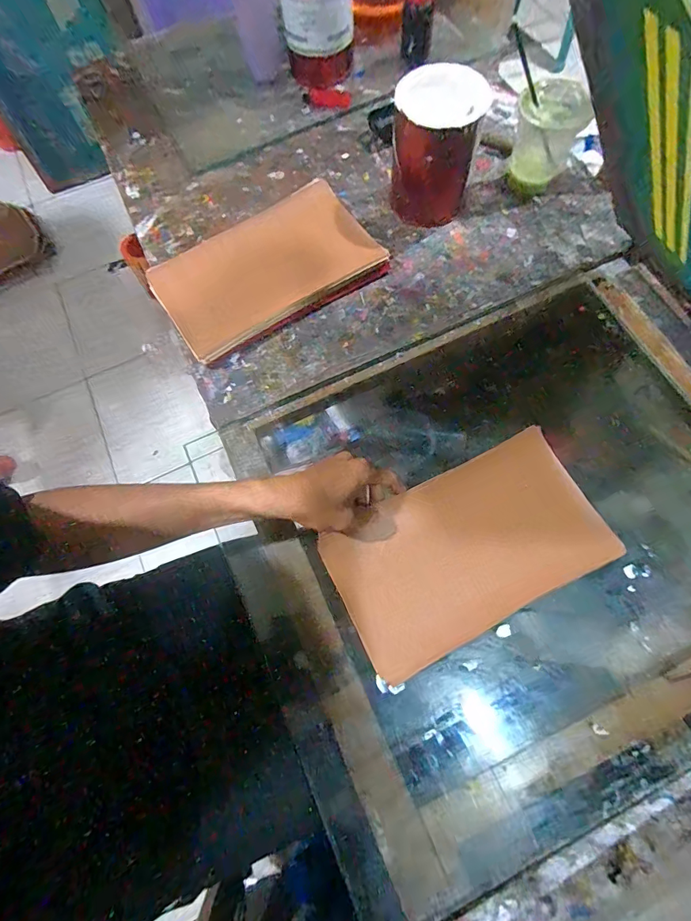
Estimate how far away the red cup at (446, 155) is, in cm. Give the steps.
Edges: (453, 63), (406, 223)
Physical size ≈ 21.8 cm
Apparent size = √((453 - 406)² + (223 - 63)²) = 167 px
Focal length ≈ 430 px
Depth = focal length · physical size / apparent size = 430 · 21.8 / 167 = 56.1 cm
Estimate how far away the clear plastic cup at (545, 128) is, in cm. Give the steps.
Edges: (558, 76), (539, 194)
Physical size ≈ 16.2 cm
Apparent size = √((558 - 539)² + (194 - 76)²) = 120 px
Depth = focal length · physical size / apparent size = 430 · 16.2 / 120 = 58.0 cm
